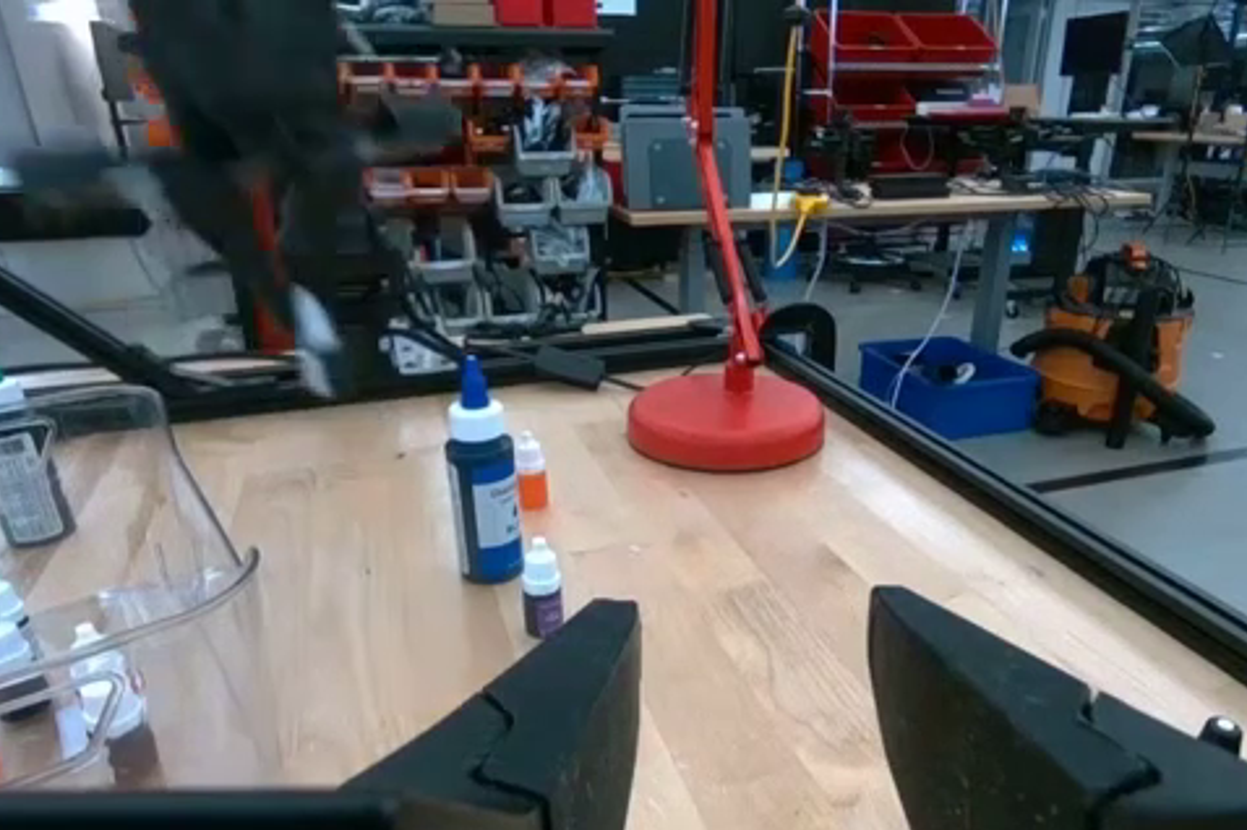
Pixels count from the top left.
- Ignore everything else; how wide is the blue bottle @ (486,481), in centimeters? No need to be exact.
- Roughly 3 cm.
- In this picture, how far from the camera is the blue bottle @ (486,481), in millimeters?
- It's 433 mm away.
